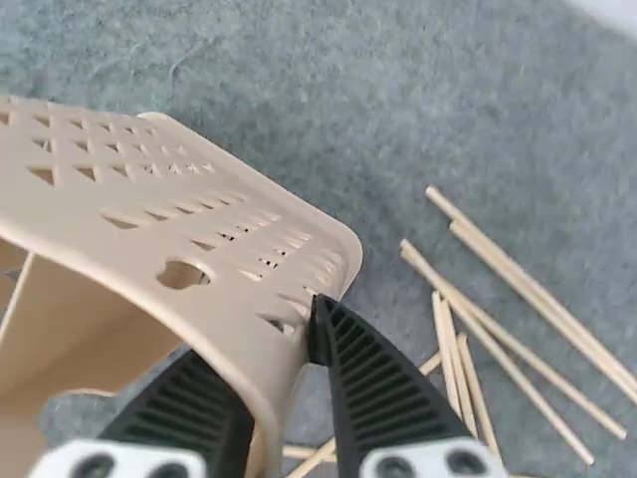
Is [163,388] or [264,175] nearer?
[163,388]

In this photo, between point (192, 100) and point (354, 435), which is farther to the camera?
point (192, 100)

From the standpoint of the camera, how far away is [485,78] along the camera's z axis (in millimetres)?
305

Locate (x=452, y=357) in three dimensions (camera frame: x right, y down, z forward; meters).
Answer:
(0.088, 0.078, 0.290)

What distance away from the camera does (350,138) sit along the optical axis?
0.956ft

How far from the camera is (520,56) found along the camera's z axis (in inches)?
12.17

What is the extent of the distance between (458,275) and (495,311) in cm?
3.4

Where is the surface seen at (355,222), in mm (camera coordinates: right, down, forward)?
(27, -8, 289)

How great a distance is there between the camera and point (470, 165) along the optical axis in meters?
0.301

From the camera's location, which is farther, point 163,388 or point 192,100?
point 192,100

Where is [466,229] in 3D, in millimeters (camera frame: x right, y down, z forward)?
(100, -3, 298)

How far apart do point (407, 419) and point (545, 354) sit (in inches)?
10.28

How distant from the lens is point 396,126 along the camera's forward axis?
11.65 inches

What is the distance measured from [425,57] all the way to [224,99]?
135mm

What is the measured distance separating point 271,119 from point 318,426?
7.61 inches

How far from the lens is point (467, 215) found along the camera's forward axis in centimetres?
29.9

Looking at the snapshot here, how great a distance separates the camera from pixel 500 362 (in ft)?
0.975

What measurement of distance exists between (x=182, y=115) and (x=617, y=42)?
305mm

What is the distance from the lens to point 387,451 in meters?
0.075

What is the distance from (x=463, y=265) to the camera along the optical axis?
0.297 metres

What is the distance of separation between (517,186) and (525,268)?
55 mm
